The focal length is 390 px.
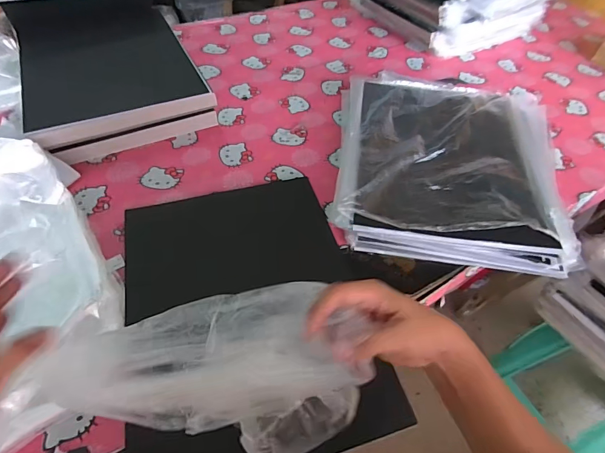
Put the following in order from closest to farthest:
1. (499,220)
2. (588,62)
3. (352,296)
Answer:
(352,296) < (499,220) < (588,62)

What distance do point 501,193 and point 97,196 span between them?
2.810 ft

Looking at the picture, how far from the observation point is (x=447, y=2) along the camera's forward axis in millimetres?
1138

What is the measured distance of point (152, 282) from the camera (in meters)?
0.754

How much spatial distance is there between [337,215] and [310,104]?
451mm

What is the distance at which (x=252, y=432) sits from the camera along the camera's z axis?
42.0cm

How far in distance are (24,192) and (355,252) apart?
2.188 ft

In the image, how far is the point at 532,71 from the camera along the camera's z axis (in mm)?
1228

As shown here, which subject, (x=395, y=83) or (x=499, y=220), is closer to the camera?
(x=499, y=220)

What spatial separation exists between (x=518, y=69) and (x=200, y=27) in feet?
3.710

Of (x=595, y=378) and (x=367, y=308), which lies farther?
(x=595, y=378)

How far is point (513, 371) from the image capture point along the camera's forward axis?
1.391 meters

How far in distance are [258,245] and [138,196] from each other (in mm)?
280

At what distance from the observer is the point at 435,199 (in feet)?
2.617

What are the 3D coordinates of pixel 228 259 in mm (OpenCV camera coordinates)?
(-150, 65, 794)

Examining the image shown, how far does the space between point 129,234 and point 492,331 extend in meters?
1.420

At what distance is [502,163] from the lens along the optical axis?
84.6 centimetres

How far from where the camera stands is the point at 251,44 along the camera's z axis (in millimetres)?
1303

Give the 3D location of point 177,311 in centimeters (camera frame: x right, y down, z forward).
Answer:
(-13.1, 8.8, 41.2)

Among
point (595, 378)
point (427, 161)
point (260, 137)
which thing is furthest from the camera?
point (595, 378)

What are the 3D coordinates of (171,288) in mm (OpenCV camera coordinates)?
(-254, 117, 760)

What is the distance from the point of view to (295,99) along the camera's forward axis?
42.63 inches

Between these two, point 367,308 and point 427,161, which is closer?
point 367,308
